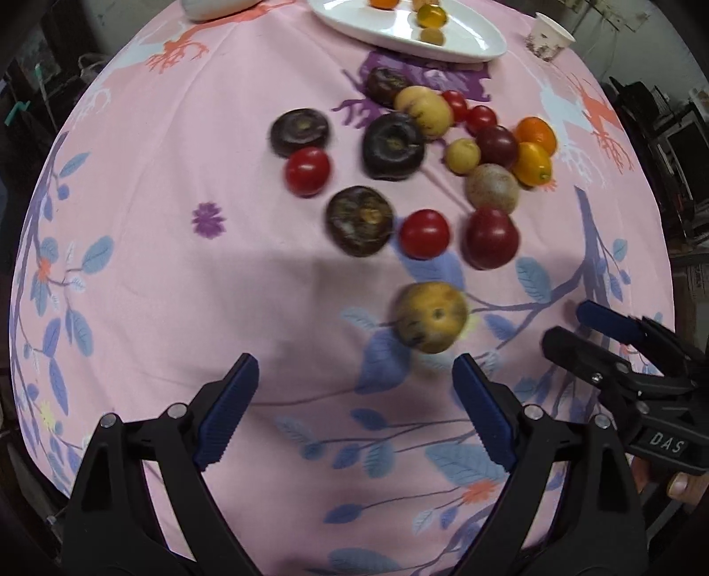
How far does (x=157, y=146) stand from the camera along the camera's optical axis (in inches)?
6.46

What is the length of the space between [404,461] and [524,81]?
1.432ft

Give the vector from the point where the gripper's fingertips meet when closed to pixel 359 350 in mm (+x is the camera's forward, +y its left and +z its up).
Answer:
(26, -3, -5)

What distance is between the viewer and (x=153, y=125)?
166 mm

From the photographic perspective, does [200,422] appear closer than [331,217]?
Yes

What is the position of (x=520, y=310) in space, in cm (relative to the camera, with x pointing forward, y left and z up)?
(17.4, -12.3, -2.1)

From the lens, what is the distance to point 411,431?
148 mm

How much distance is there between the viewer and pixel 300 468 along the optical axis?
137 millimetres

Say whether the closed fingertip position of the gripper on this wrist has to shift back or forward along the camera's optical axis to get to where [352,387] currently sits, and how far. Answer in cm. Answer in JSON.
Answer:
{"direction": "forward", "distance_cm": 2.1}

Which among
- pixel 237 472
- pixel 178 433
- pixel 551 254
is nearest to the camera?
pixel 178 433

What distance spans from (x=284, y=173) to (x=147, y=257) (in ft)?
0.371

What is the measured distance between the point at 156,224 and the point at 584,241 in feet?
1.216

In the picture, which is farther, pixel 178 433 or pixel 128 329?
pixel 128 329

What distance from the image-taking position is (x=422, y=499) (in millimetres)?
138

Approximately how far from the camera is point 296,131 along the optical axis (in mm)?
161

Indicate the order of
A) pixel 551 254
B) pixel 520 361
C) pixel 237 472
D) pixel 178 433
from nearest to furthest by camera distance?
1. pixel 178 433
2. pixel 237 472
3. pixel 520 361
4. pixel 551 254

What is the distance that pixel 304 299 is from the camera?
159 mm

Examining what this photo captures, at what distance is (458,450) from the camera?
0.475ft

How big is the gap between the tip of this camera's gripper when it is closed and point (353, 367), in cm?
2.8

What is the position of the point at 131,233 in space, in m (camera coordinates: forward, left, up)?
(0.150, 0.166, 0.036)

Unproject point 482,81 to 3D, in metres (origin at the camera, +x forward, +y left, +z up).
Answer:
(0.220, -0.145, 0.227)

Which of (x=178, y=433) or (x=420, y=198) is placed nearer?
(x=178, y=433)

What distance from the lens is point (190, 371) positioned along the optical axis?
14.2cm

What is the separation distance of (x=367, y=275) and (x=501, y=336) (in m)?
0.104

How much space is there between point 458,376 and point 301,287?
101 millimetres

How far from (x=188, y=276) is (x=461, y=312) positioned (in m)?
0.168

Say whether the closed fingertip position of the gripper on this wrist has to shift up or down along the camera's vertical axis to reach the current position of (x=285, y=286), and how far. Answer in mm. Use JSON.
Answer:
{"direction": "up", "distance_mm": 32}
